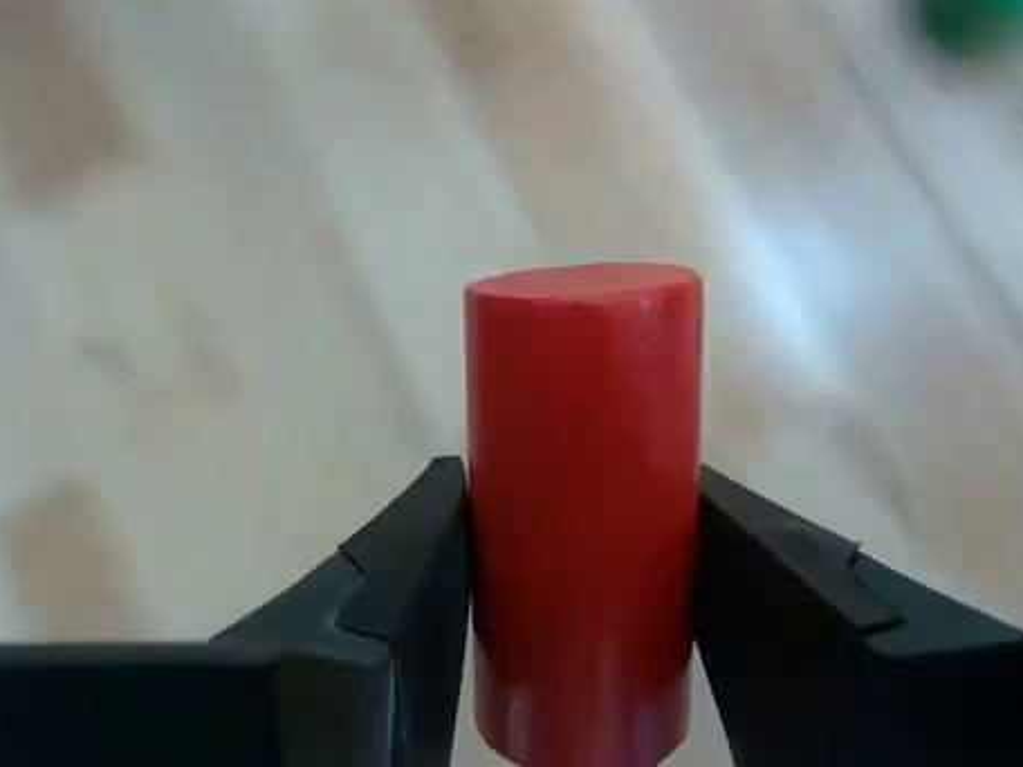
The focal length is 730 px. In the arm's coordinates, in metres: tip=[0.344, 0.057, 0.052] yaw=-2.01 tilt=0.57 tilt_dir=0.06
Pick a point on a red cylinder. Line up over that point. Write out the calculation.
Red cylinder: pixel (579, 519)
Going straight down, the gripper lands at: (578, 490)
Offset right in the picture ≈ 0.006 m
Offset up in the picture ≈ -0.001 m
Picture right, in the arm's axes = (cos(yaw), sin(yaw)) = (cos(-2.01), sin(-2.01)) = (-0.425, -0.905)
Picture up, in the arm's axes = (-sin(yaw), cos(yaw)) = (0.905, -0.425)
Move = offset right × picture right + offset up × picture up = 0.006 × (-0.425, -0.905) + (-0.001) × (0.905, -0.425) = (-0.003, -0.005) m
Goal = tip + move = (0.344, 0.057) + (-0.003, -0.005) = (0.341, 0.052) m
Distance to move = √((-0.003)² + (-0.005)²) = 0.006 m
Already lined up (within 0.02 m)? 0.006 < 0.02, so yes
